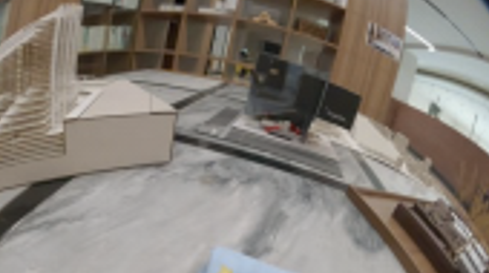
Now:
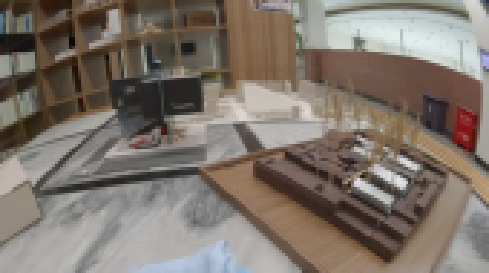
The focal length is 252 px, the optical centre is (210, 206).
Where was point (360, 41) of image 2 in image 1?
[437, 109]
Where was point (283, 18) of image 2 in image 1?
[389, 62]
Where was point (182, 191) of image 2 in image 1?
[335, 202]
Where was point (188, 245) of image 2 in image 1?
[360, 264]
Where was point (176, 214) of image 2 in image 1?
[339, 225]
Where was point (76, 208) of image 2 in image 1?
[216, 169]
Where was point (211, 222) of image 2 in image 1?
[371, 247]
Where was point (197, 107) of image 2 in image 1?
[348, 123]
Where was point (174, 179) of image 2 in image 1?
[321, 185]
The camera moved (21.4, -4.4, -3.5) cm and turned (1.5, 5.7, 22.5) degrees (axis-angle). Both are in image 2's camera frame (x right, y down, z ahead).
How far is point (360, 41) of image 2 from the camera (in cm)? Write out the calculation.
Same point in image 1: (437, 109)
Lens distortion: too large to triangulate
Depth ≈ 444.6 cm
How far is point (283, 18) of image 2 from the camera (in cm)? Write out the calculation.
Same point in image 1: (389, 62)
Lens distortion: too large to triangulate
Depth ≈ 197.1 cm
